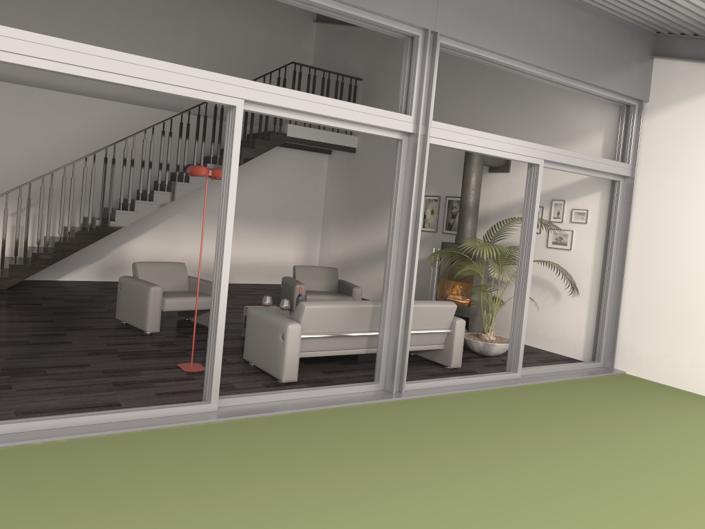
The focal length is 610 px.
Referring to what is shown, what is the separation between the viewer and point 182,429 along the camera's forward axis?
3.97 meters

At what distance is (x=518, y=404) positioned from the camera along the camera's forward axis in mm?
5266

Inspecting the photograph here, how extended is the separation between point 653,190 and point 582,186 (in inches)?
35.9

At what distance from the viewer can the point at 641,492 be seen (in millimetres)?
3651

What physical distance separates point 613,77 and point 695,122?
3.21ft

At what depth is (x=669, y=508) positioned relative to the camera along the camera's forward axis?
3469 mm

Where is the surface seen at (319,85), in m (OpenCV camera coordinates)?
(-0.71, -3.29, 12.96)

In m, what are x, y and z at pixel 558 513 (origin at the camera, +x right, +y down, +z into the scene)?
(1.10, 1.46, 3.28)

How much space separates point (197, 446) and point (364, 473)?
1030 mm

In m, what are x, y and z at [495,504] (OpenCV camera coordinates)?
(0.78, 1.43, 3.31)

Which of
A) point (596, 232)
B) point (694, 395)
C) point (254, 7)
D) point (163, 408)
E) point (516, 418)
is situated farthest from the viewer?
point (254, 7)

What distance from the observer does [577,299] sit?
749 cm

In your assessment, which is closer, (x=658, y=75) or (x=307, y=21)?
(x=658, y=75)

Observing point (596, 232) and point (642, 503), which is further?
point (596, 232)

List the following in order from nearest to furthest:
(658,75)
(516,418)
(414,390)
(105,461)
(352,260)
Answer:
1. (105,461)
2. (516,418)
3. (414,390)
4. (658,75)
5. (352,260)

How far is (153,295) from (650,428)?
16.1 feet

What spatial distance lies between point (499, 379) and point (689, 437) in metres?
1.69

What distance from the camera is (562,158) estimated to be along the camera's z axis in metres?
6.19

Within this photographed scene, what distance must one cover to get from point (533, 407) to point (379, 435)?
1.72m

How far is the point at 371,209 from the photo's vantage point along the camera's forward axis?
11.2 meters

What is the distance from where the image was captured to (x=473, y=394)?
5.46m

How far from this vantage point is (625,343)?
694 cm

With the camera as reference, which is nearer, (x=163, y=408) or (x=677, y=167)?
(x=163, y=408)
